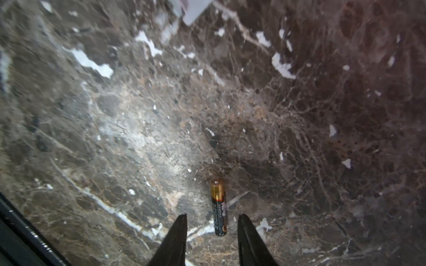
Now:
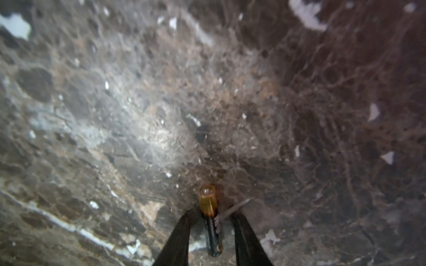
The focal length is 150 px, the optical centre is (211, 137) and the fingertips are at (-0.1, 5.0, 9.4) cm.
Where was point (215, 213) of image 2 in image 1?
[222, 199]
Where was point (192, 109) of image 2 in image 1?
[209, 124]
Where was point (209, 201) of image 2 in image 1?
[219, 188]
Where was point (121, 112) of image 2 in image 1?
[161, 125]
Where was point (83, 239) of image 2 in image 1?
[119, 220]
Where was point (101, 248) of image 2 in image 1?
[131, 229]
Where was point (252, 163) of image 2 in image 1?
[249, 164]
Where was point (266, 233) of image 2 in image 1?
[260, 220]
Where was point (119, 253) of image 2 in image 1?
[144, 235]
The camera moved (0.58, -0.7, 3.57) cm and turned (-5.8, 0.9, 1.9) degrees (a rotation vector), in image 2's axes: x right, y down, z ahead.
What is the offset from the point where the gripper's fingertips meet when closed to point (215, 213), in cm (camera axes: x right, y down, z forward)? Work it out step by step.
In image 1: (222, 199)
Lens distortion: small
Corrected for the turn = (222, 199) rotated by (5.8, -0.9, -1.9) degrees = (221, 181)
Parallax in y = 181 - 213 = -32 px
Pixels from centre = 181 - 137 = 44 px
Depth = (focal length × move down - pixels from centre × move ahead) / parallax = (150 × (-0.7) - 44 × 3.57) / (-32) = (-105 - 157.08) / (-32) = -262.08 / (-32) = 8.2 cm
Right of the camera ≈ 0.2 cm
Down from the camera ≈ 3.9 cm
From the fingertips = (right, down, depth) - fingertips = (0.2, 3.9, 8.2) - (-0.1, 5.0, 9.4) = (0.3, -1.1, -1.2) cm
Is that point where the fingertips would close? maybe
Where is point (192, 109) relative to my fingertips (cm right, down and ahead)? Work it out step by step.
In image 1: (209, 124)
Lens distortion: small
Corrected for the turn = (209, 124) rotated by (5.8, -0.9, -1.9) degrees = (206, 109)
Parallax in x = 206 - 192 = 14 px
Pixels from centre = 206 - 211 = -5 px
Depth = (focal length × move right - pixels from centre × move ahead) / parallax = (150 × 0.58 - (-5) × 3.57) / 14 = (87 - (-17.85)) / 14 = 104.85 / 14 = 7.5 cm
Right of the camera = (x - centre x) × depth / focal length = (192 - 211) × 7.5 / 150 = -0.9 cm
Down from the camera = (y - centre y) × depth / focal length = (109 - 137) × 7.5 / 150 = -1.4 cm
From the fingertips = (right, down, depth) - fingertips = (-0.9, -1.4, 7.5) - (-0.1, 5.0, 9.4) = (-0.8, -6.4, -1.9) cm
Is that point where the fingertips would close? no
